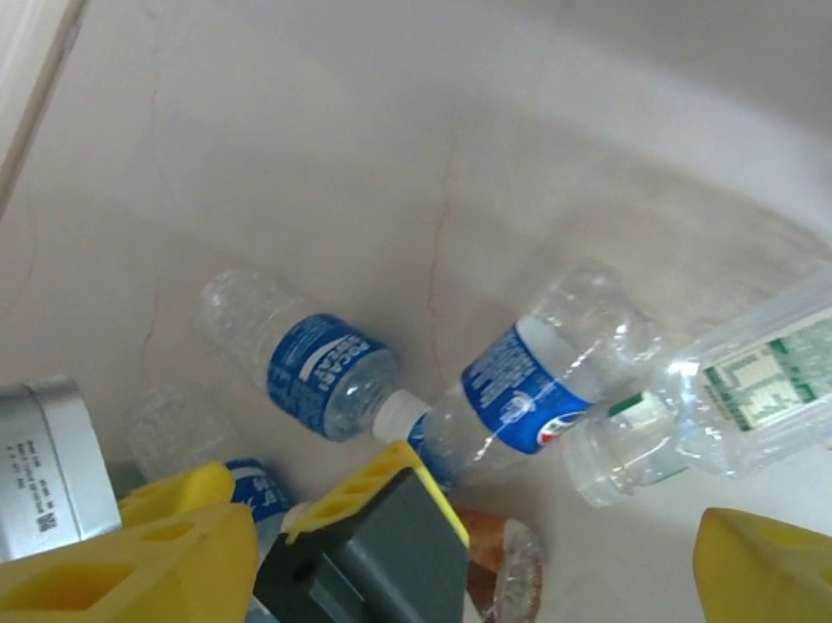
[INFO] width of the bottle at pixel (329,373) in scene (cm): 5.6
[INFO] estimated depth of the bottle at pixel (329,373) (cm): 30.6
